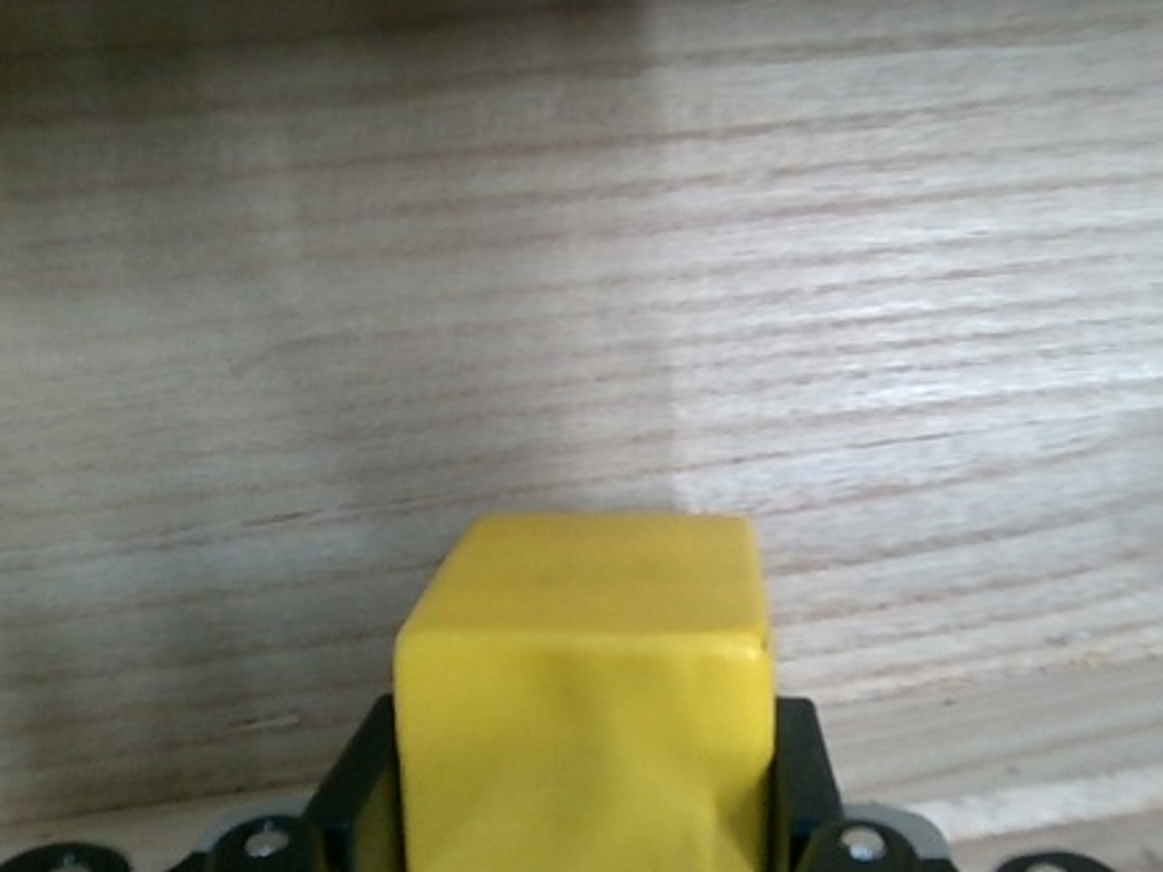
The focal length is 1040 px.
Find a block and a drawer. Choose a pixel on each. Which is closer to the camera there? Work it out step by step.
Block: pixel (588, 726), depth ≈ 13.6 cm
Drawer: pixel (609, 270), depth ≈ 19.6 cm
Compare the depths: 13.6 < 19.6
Closer: block
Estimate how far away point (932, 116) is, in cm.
19.6
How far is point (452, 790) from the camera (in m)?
0.136
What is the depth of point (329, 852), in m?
0.118
